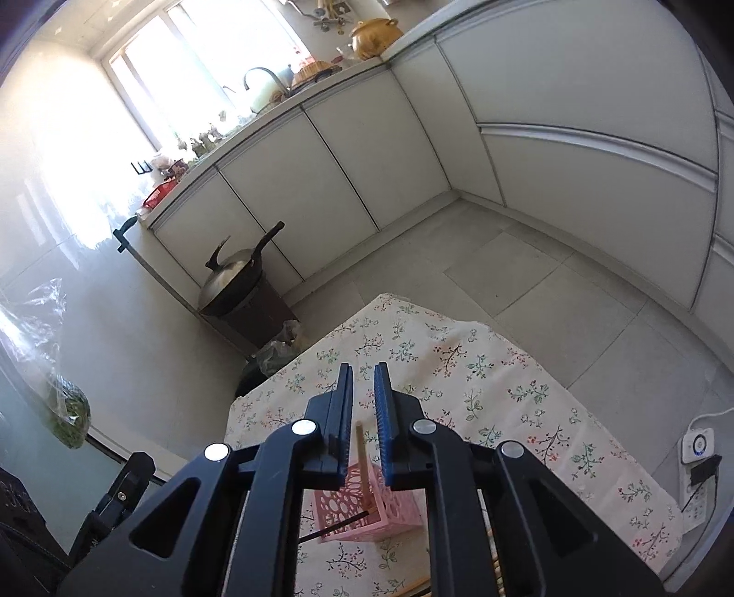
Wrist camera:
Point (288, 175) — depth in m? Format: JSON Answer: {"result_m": 1.008}
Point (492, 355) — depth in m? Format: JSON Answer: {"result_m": 0.362}
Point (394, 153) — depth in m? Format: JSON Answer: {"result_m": 1.067}
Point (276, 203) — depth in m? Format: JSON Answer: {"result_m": 1.054}
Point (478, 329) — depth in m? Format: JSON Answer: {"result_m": 0.411}
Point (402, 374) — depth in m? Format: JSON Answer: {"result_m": 0.411}
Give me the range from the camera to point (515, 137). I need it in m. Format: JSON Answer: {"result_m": 0.598}
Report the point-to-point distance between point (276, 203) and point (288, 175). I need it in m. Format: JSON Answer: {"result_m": 0.126}
